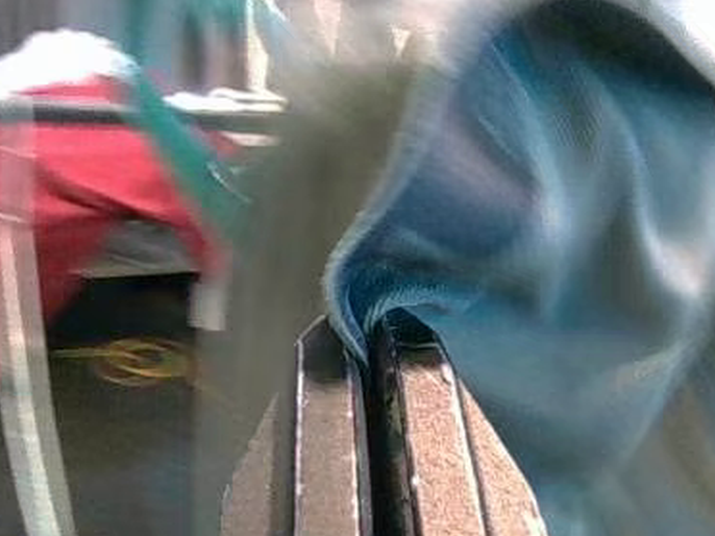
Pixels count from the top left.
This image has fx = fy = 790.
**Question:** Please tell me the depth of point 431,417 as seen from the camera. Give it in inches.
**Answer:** about 3.2 in

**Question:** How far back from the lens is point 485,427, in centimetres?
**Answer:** about 8.2 cm

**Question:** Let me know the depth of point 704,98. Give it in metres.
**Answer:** about 0.149 m

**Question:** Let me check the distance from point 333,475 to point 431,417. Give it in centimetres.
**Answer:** about 1.3 cm

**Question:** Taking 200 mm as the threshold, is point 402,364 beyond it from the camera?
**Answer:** nope

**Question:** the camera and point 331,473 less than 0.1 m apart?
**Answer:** yep

